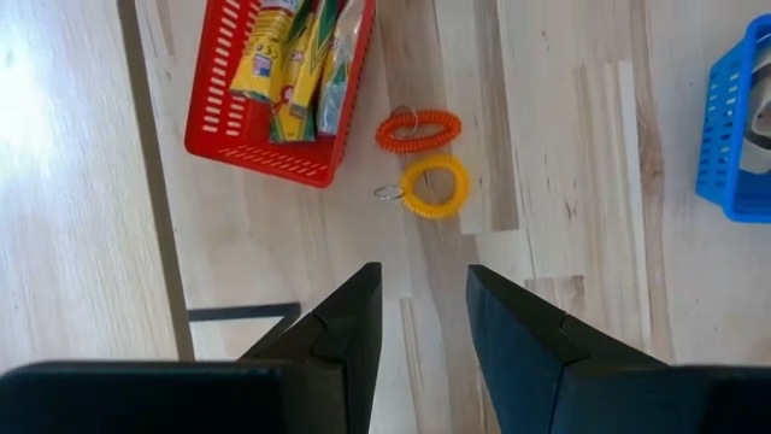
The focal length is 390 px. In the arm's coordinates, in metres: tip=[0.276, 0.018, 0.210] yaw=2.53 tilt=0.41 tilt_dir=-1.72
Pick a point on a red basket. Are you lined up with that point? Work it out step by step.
Red basket: at (225, 134)
Going straight down, the gripper lands at: (451, 247)
Gap right in the image ~ -0.174 m
Gap up in the image ~ 0.090 m
Image right, in the arm's axes = (cos(yaw), sin(yaw)) = (cos(2.53), sin(2.53)) = (-0.819, 0.574)
Image up, in the arm's axes = (-sin(yaw), cos(yaw)) = (-0.574, -0.819)
Move = gap right * image right + gap up * image up = -0.174 * (-0.819, 0.574) + 0.090 * (-0.574, -0.819) = (0.091, -0.174) m
Goal = tip + move = (0.276, 0.018) + (0.091, -0.174) = (0.367, -0.156) m
Length of the move = sqrt(0.091**2 + (-0.174)**2) = 0.196 m
Lined up (within 0.02 m)? 0.196 >= 0.02, so no
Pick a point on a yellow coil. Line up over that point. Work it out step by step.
Yellow coil: at (429, 211)
Going straight down, the gripper lands at: (451, 247)
Gap right in the image ~ -0.017 m
Gap up in the image ~ 0.030 m
Image right, in the arm's axes = (cos(yaw), sin(yaw)) = (cos(2.53), sin(2.53)) = (-0.819, 0.574)
Image up, in the arm's axes = (-sin(yaw), cos(yaw)) = (-0.574, -0.819)
Move = gap right * image right + gap up * image up = -0.017 * (-0.819, 0.574) + 0.030 * (-0.574, -0.819) = (-0.003, -0.034) m
Goal = tip + move = (0.276, 0.018) + (-0.003, -0.034) = (0.273, -0.016) m
Length of the move = sqrt((-0.003)**2 + (-0.034)**2) = 0.034 m
Lined up to begin with (within 0.02 m)? 0.034 >= 0.02, so no
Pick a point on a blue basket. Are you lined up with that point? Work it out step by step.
Blue basket: at (718, 172)
Going straight down, the gripper lands at: (451, 247)
Gap right in the image ~ 0.166 m
Gap up in the image ~ 0.051 m
Image right, in the arm's axes = (cos(yaw), sin(yaw)) = (cos(2.53), sin(2.53)) = (-0.819, 0.574)
Image up, in the arm's axes = (-sin(yaw), cos(yaw)) = (-0.574, -0.819)
Move = gap right * image right + gap up * image up = 0.166 * (-0.819, 0.574) + 0.051 * (-0.574, -0.819) = (-0.165, 0.054) m
Goal = tip + move = (0.276, 0.018) + (-0.165, 0.054) = (0.111, 0.072) m
Length of the move = sqrt((-0.165)**2 + 0.054**2) = 0.174 m
Lined up (within 0.02 m)? 0.174 >= 0.02, so no
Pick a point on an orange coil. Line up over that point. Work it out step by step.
Orange coil: at (400, 145)
Going straight down, the gripper lands at: (451, 247)
Gap right in the image ~ -0.038 m
Gap up in the image ~ 0.080 m
Image right, in the arm's axes = (cos(yaw), sin(yaw)) = (cos(2.53), sin(2.53)) = (-0.819, 0.574)
Image up, in the arm's axes = (-sin(yaw), cos(yaw)) = (-0.574, -0.819)
Move = gap right * image right + gap up * image up = -0.038 * (-0.819, 0.574) + 0.080 * (-0.574, -0.819) = (-0.015, -0.087) m
Goal = tip + move = (0.276, 0.018) + (-0.015, -0.087) = (0.261, -0.069) m
Length of the move = sqrt((-0.015)**2 + (-0.087)**2) = 0.088 m
Lined up to begin with (within 0.02 m)? 0.088 >= 0.02, so no
